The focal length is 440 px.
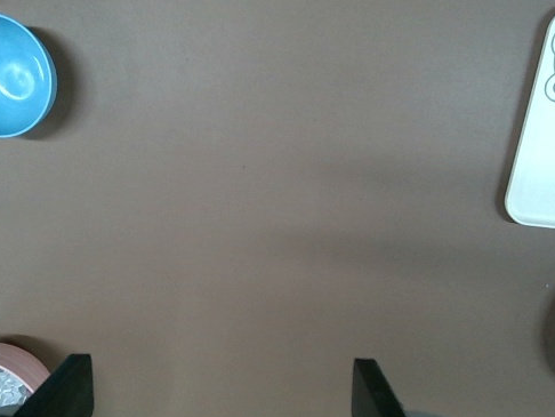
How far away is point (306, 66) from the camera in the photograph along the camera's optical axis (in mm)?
542

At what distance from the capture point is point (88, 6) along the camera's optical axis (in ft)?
1.697

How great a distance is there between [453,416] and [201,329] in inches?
15.42

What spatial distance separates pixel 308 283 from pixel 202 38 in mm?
342

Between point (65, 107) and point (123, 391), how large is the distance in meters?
0.407

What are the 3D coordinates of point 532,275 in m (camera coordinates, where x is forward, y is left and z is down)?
(0.611, -0.343, 0.091)

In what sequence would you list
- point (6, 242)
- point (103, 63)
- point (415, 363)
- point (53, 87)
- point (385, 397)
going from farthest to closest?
point (415, 363) → point (6, 242) → point (103, 63) → point (53, 87) → point (385, 397)

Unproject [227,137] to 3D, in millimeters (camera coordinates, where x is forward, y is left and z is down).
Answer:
(557, 63, -89)

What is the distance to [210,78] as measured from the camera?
540 mm

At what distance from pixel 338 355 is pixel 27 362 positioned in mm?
425

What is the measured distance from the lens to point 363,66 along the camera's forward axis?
54.4 cm

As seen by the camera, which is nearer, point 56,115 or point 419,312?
point 56,115

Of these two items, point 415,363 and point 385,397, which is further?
point 415,363

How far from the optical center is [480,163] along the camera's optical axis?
1.888 feet

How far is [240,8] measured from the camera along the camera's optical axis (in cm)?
52.4

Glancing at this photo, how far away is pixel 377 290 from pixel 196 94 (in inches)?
13.83

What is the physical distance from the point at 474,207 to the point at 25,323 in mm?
635

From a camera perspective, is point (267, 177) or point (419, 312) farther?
point (419, 312)

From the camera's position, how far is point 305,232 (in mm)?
588

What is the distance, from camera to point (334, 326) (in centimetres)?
61.8

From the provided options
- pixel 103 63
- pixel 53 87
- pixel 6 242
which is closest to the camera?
pixel 53 87

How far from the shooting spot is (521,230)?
59.7cm

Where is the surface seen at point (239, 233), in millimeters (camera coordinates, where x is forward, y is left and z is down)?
(585, 51, 33)
